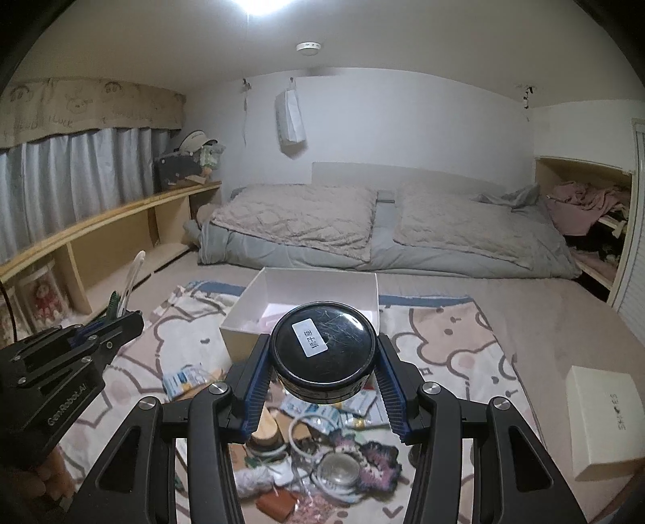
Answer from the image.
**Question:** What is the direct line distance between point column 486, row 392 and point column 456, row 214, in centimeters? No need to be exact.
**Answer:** 82 cm

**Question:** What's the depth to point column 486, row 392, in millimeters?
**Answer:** 386 mm

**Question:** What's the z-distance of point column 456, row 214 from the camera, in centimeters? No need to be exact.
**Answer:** 97 cm

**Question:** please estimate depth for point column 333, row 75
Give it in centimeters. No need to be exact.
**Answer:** 100 cm

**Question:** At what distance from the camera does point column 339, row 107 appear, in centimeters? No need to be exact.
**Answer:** 109 cm

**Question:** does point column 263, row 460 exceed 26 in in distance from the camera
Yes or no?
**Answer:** no

